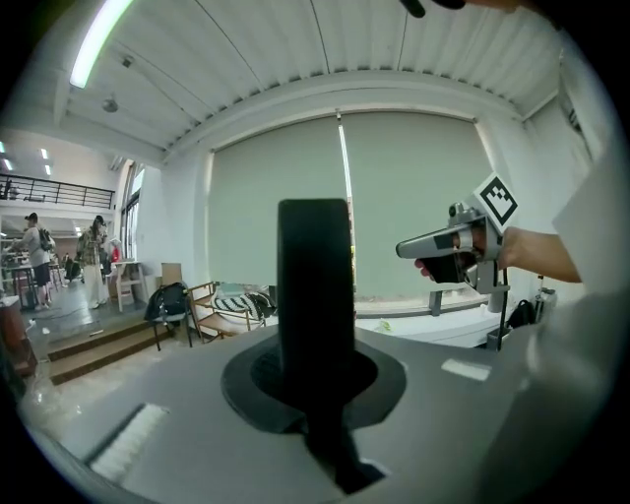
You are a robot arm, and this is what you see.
Farther one, the point at (264, 246) or the point at (390, 238)? Reply in plain English.
=> The point at (264, 246) is farther.
Farther one, the point at (228, 324) or the point at (423, 331)? Reply in plain English.
=> The point at (228, 324) is farther.
From where this photo was taken, how far away is the point at (436, 196) (meters)? Reply in plain English.
=> Approximately 1.13 m.
Work out how far the point at (378, 142) is from the camera's viewpoint. In meters, please. Reply in plain English.
=> About 1.22 m.
Now find how far the point at (383, 197) is from the point at (423, 331). In meters, please. Reply in plain English.
=> It's about 1.24 m.
Estimate how far from the lens the point at (383, 197) is. In meters, please. Reply in plain English.
=> 1.24 m, roughly.
